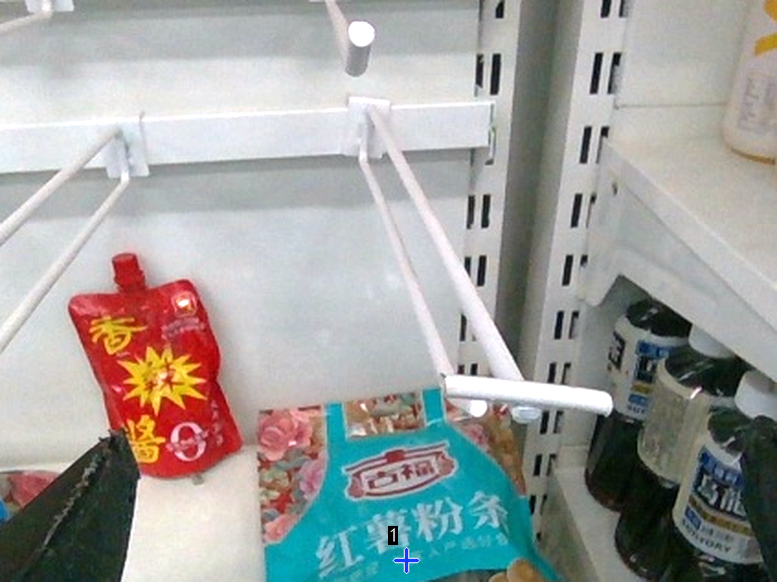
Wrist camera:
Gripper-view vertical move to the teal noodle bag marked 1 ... Down.
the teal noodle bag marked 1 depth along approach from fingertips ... 22 cm.
